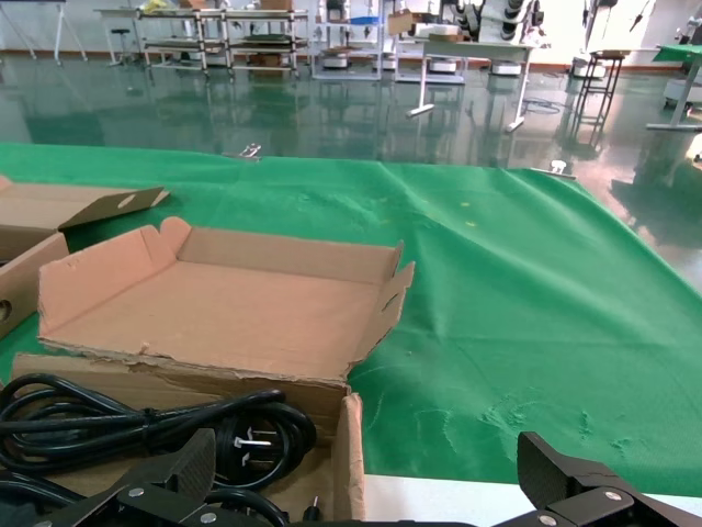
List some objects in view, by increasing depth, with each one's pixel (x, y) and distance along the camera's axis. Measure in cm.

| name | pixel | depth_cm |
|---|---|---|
| black power cable | [49, 424] | 25.0 |
| open cardboard box | [179, 313] | 35.5 |
| green tablecloth | [529, 305] | 39.9 |
| open cardboard box | [32, 216] | 47.0 |
| metal clamp | [249, 154] | 75.9 |
| white folding table | [521, 54] | 268.3 |
| black stool | [615, 57] | 331.3 |
| black power cable | [539, 105] | 358.2 |

